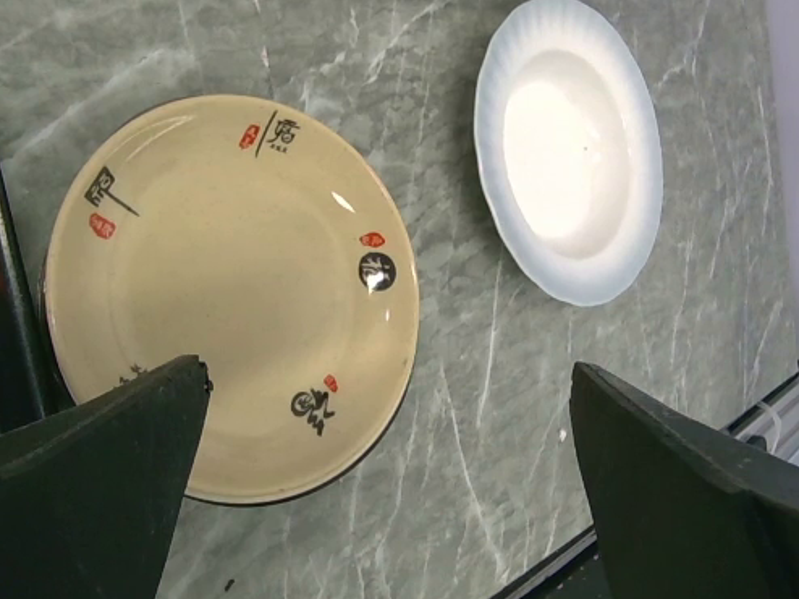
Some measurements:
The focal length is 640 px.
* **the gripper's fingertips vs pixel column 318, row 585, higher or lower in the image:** higher
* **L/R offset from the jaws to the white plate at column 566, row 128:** 10.3 cm right
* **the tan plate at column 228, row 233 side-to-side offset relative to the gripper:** 6.8 cm left
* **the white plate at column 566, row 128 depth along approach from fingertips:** 26.7 cm
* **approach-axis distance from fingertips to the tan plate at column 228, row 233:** 9.8 cm
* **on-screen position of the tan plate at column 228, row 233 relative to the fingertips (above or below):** above
